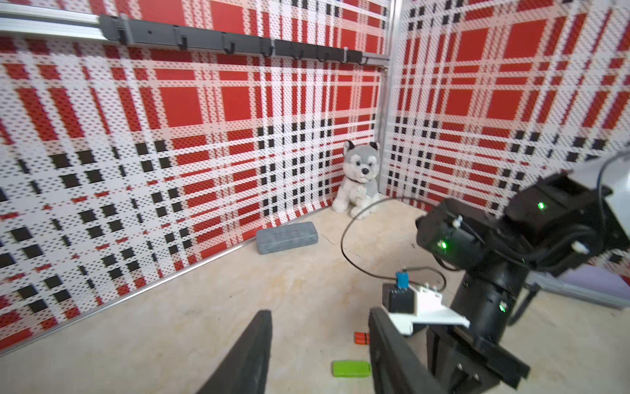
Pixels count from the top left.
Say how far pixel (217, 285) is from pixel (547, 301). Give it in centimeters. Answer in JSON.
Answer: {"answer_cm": 70}
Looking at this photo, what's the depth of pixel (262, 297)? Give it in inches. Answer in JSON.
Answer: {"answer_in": 18}
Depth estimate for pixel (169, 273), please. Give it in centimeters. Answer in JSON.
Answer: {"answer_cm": 55}
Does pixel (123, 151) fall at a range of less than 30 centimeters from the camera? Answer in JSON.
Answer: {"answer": false}
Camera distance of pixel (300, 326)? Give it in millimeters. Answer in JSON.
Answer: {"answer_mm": 408}
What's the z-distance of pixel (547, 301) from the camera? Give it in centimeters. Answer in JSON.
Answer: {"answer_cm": 46}
